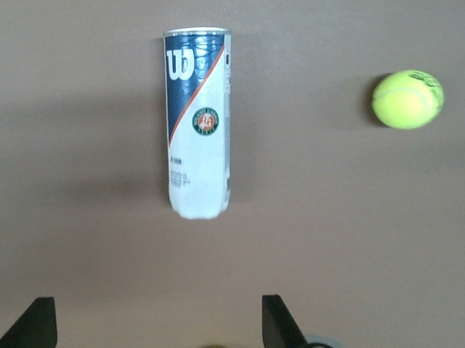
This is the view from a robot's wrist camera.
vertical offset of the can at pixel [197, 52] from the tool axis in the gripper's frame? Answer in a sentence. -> The up/down move of the end effector in its own frame that lines it up with the can at pixel [197, 52] is 16.0 cm up.
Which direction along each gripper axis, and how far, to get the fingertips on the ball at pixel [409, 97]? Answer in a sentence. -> Go 26.0 cm to the right, 11.7 cm up and 22.7 cm forward.
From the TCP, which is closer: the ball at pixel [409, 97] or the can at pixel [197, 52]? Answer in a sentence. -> Pretty sure it's the can.
